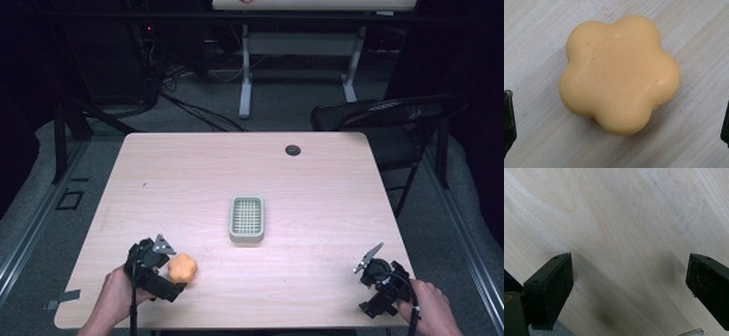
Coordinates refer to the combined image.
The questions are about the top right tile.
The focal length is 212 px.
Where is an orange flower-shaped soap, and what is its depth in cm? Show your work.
Position in the image: (620, 74)
Opposite edges: (574, 112), (658, 29)
Span in the image = √((658 − 574)² + (112 − 29)²) = 118 px
Actual span ≈ 6.2 cm
Distance = focal length × actual span ÷ span in the image = 212 × 6.2 ÷ 118 = 11.1 cm
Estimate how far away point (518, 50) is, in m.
0.14
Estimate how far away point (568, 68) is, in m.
0.11
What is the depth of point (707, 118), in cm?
13.3
